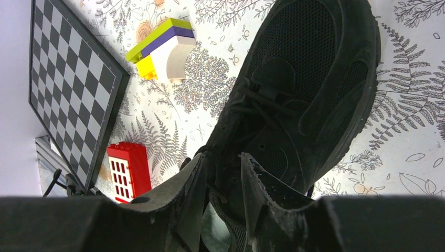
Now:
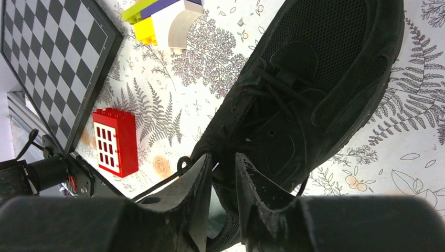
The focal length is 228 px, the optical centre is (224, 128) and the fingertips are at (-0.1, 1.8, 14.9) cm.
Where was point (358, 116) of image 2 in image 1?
[350, 122]
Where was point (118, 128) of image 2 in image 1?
[131, 160]
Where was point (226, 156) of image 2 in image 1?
[221, 172]
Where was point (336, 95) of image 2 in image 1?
[318, 103]
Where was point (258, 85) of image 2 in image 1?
[244, 103]
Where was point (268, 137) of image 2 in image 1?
[259, 151]
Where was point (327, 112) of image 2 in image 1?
[314, 120]
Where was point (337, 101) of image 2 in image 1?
[321, 109]
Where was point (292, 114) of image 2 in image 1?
[278, 126]
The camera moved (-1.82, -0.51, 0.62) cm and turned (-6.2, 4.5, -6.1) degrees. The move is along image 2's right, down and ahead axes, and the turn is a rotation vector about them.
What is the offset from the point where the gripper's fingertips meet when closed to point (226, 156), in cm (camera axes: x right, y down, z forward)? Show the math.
Match in image 1: (221, 172)
Lens distortion: small
Corrected for the turn = (221, 172) rotated by (6.2, -4.5, 6.1) degrees = (200, 146)
Disparity in x = 200 - 226 = -26 px
Pixels from centre = 200 - 224 = -24 px
Depth = (focal length * move right - pixels from centre * move ahead) / disparity = (228 * (-1.82) - (-24) * 0.62) / (-26) = (-414.96 - (-14.88)) / (-26) = -400.08 / (-26) = 15.4 cm
Right of the camera = (x - centre x) * depth / focal length = (226 - 224) * 15.4 / 228 = 0.1 cm
Down from the camera = (y - centre y) * depth / focal length = (156 - 128) * 15.4 / 228 = 1.9 cm
From the fingertips = (right, down, depth) - fingertips = (0.1, 1.9, 15.4) - (-0.1, 1.8, 14.9) = (0.2, 0.1, 0.5) cm
Between the fingers? yes
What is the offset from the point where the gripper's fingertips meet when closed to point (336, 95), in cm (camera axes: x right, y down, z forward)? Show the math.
Match in image 1: (318, 103)
Lens distortion: small
Corrected for the turn = (318, 103) rotated by (6.2, -4.5, 6.1) degrees = (302, 88)
Disparity in x = 302 - 336 = -34 px
Pixels from centre = 302 - 224 = 78 px
Depth = (focal length * move right - pixels from centre * move ahead) / disparity = (228 * (-1.82) - 78 * 0.62) / (-34) = (-414.96 - 48.36) / (-34) = -463.32 / (-34) = 13.6 cm
Right of the camera = (x - centre x) * depth / focal length = (336 - 224) * 13.6 / 228 = 6.7 cm
Down from the camera = (y - centre y) * depth / focal length = (95 - 128) * 13.6 / 228 = -2.0 cm
From the fingertips = (right, down, depth) - fingertips = (6.7, -2.0, 13.6) - (-0.1, 1.8, 14.9) = (6.8, -3.8, -1.3) cm
Between the fingers? no
